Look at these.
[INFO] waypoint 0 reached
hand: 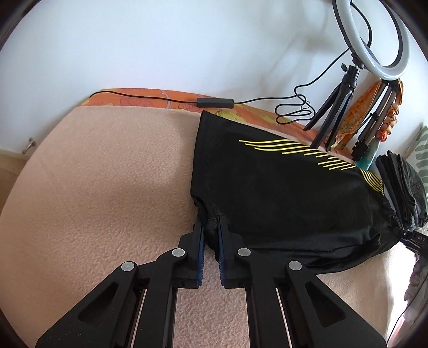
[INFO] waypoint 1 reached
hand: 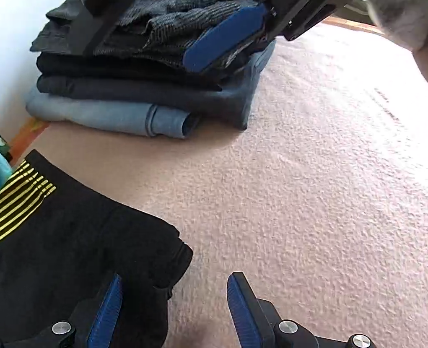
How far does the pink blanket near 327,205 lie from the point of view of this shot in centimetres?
16.7
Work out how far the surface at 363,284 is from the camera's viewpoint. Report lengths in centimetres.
12.9
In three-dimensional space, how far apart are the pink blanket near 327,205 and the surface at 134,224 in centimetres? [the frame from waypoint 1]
13.0
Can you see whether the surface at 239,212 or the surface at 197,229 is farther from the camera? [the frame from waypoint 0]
surface at 239,212
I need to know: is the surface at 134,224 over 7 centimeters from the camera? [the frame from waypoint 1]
Yes.
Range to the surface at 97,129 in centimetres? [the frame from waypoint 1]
26.6
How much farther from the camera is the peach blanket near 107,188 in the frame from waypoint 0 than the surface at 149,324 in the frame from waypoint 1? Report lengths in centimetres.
2.7
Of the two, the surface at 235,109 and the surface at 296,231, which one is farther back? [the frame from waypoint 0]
surface at 235,109
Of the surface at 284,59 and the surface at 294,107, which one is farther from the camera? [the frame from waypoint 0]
surface at 294,107
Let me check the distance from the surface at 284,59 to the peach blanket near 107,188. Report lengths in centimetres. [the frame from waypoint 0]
38.5
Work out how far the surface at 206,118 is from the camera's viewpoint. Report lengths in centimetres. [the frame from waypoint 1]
24.1
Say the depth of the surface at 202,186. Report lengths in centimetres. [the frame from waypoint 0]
16.6
